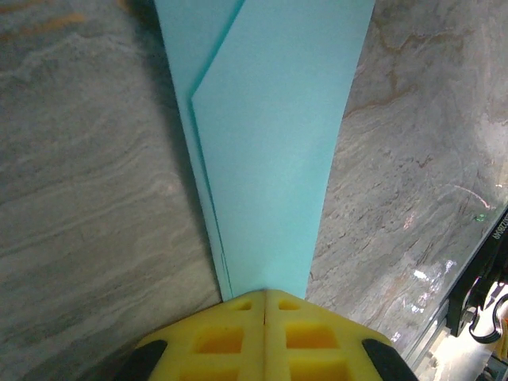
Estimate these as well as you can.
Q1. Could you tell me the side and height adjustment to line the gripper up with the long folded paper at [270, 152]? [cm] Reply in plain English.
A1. Shift it 0.2 cm to the right and 4.7 cm up.

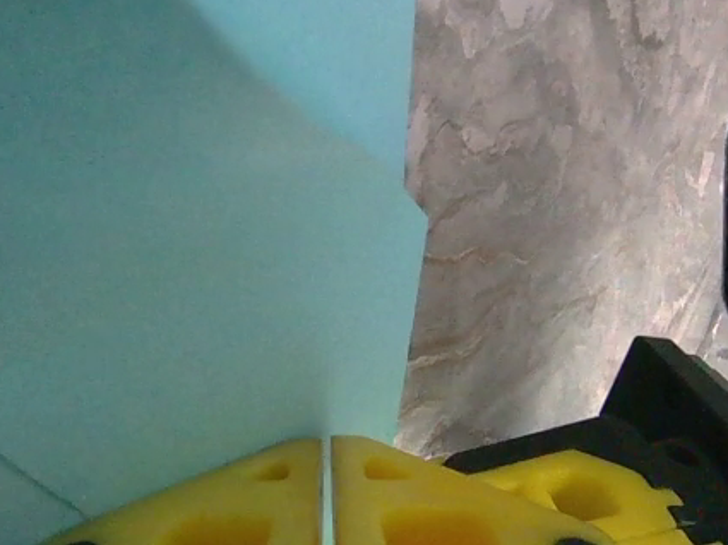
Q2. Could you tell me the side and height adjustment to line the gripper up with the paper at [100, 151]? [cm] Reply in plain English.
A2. Shift it 1.9 cm to the left and 5.3 cm up.

